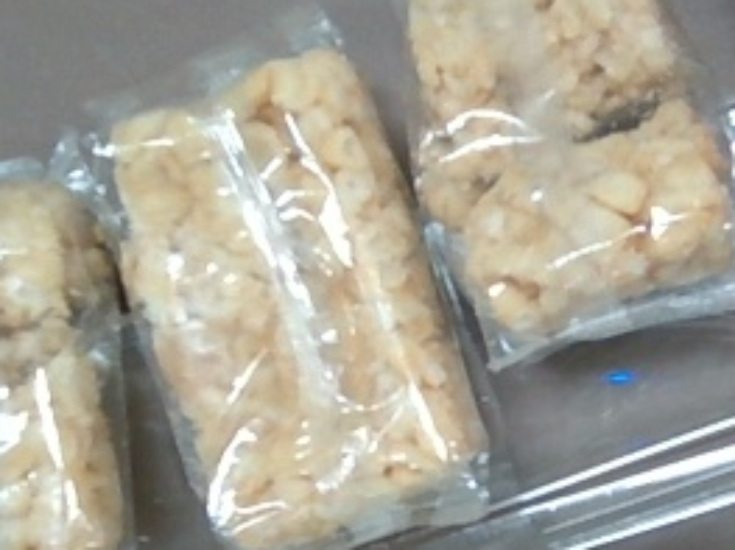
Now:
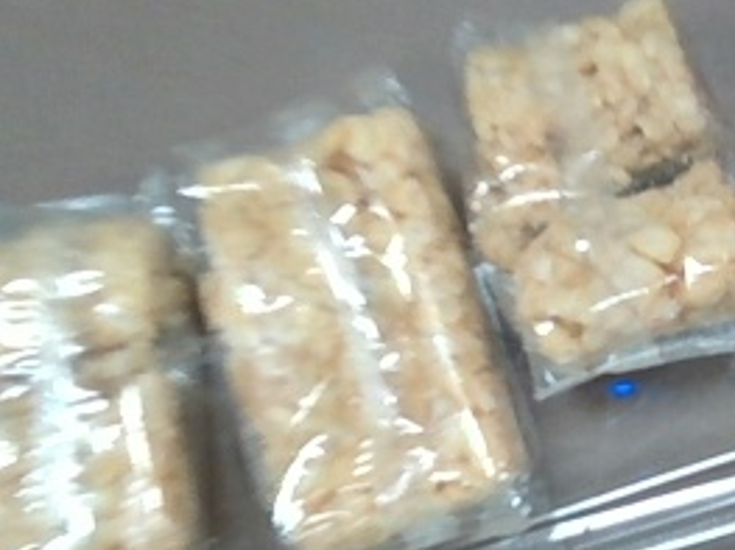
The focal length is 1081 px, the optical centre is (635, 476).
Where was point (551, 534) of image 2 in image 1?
[517, 520]
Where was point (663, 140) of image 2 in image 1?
[628, 80]
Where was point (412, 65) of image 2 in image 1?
[351, 11]
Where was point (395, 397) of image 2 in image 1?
[334, 373]
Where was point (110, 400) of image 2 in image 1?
[19, 385]
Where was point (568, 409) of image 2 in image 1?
[533, 383]
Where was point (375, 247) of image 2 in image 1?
[309, 205]
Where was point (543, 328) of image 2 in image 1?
[495, 289]
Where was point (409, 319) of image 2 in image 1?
[347, 285]
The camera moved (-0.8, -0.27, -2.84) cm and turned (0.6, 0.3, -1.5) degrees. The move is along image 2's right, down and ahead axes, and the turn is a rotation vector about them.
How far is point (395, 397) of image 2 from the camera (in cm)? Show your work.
Same point in image 1: (334, 373)
Lens distortion: small
With the camera's turn undone = (334, 373) rotated by (-0.6, -0.3, 1.5) degrees = (331, 376)
Disparity in x = 331 − 395 = -64 px
Pixels from centre = 331 − 635 = -304 px
Depth = (focal length × move right − pixels from centre × move ahead) / disparity = (1081 × (-0.8) − (-304) × (-2.84)) / (-64) = (-864.8 − 863.36) / (-64) = -1728.16 / (-64) = 27.0 cm
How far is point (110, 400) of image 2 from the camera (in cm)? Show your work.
Same point in image 1: (19, 385)
Lens distortion: small
With the camera's turn undone = (19, 385) rotated by (-0.6, -0.3, 1.5) degrees = (14, 380)
Disparity in x = 14 − 110 = -96 px
Pixels from centre = 14 − 635 = -621 px
Depth = (focal length × move right − pixels from centre × move ahead) / disparity = (1081 × (-0.8) − (-621) × (-2.84)) / (-96) = (-864.8 − 1763.64) / (-96) = -2628.44 / (-96) = 27.4 cm
